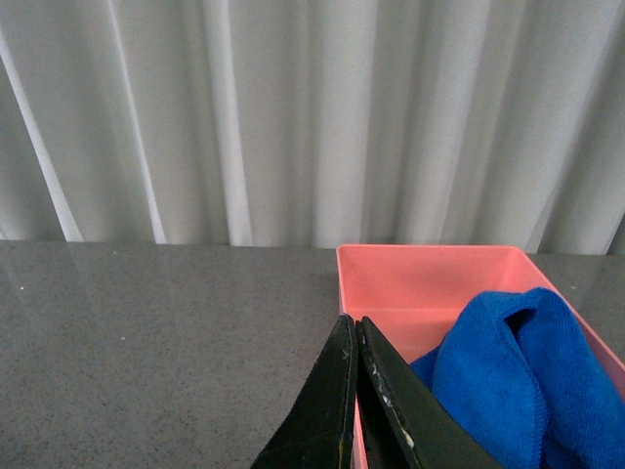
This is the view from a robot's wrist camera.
I need to know which is nearer the camera, the salmon-pink bin at [391, 277] or the bright blue microfibre towel at [523, 376].
the bright blue microfibre towel
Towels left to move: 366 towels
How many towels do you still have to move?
I still have 366 towels to move.
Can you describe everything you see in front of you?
A salmon-pink bin with a crumpled blue cloth in it sits on a dark grey surface, with a pale grey curtain hanging behind. The dark tips of my gripper reach in from the bottom of the view. The left side of the surface is mostly clear.
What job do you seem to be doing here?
I seem to be moving a cloth into or out of a bin.
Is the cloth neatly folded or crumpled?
Crumpled and bunched up
Please determine how far apart the surface at [418, 221] and the bright blue microfibre towel at [523, 376] are.
403 mm
